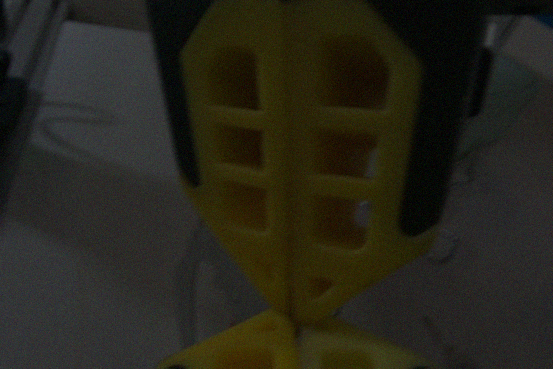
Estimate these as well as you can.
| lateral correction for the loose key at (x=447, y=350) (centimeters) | right by 11.2 |
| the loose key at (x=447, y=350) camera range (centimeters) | 26.6 |
